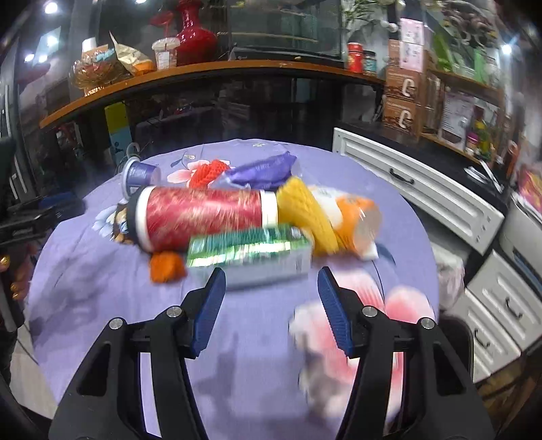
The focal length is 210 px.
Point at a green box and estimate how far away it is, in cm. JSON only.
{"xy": [251, 257], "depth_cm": 18.5}
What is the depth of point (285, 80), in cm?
163.2
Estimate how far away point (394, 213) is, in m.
0.310
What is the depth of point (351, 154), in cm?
81.5
